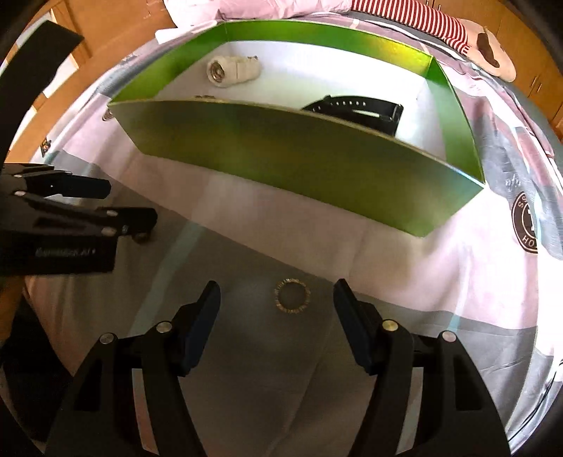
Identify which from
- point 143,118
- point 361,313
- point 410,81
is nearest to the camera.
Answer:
point 361,313

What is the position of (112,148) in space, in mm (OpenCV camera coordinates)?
(-203, -98, 193)

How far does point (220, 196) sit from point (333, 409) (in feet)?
0.549

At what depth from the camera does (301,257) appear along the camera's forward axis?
0.136m

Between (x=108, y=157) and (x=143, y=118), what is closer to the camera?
(x=143, y=118)

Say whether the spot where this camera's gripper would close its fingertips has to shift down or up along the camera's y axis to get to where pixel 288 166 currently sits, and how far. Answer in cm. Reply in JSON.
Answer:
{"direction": "up", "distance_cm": 7.4}

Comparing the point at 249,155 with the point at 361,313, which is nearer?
the point at 361,313

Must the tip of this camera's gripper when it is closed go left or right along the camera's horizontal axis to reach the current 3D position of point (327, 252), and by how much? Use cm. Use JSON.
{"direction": "right", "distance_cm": 3.0}

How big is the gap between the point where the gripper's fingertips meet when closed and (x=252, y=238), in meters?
0.038

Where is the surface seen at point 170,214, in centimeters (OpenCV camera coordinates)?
(-8.4, -1.1, 15.4)

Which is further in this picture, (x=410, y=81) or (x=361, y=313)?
(x=410, y=81)

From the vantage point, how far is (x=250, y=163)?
13.9cm

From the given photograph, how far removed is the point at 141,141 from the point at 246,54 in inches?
7.72

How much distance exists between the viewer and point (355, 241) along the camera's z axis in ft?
0.451

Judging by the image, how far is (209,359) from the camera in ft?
0.370

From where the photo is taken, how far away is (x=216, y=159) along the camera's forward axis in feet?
0.489

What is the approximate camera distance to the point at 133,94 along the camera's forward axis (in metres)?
0.140

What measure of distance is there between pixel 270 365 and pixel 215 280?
0.064 metres

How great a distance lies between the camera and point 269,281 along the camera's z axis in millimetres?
131

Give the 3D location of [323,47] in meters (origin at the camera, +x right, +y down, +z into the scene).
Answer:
(0.055, -0.220, 0.191)

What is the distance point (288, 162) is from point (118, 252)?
15.3cm

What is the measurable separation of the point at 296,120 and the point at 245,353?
13.1cm

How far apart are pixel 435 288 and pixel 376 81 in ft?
0.794

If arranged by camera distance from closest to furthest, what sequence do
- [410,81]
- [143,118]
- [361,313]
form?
[361,313] < [143,118] < [410,81]

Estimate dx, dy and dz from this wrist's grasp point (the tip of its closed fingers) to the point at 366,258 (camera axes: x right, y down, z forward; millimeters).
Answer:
(56, -17, 3)

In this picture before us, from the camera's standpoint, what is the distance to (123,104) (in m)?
0.114

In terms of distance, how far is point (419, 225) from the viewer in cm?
12.2
